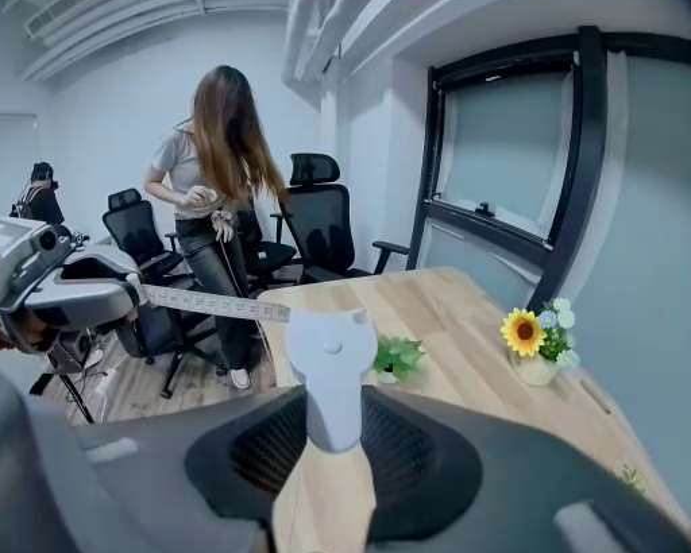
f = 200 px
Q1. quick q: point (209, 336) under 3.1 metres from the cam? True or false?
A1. true

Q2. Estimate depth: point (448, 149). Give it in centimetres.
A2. Depth: 109.2 centimetres.

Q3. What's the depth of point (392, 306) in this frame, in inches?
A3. Somewhere near 23.2 inches.

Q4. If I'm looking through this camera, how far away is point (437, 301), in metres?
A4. Around 0.618 metres.

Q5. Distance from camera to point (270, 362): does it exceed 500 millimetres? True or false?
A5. true

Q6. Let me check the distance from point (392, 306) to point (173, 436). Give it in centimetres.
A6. approx 58.4 centimetres

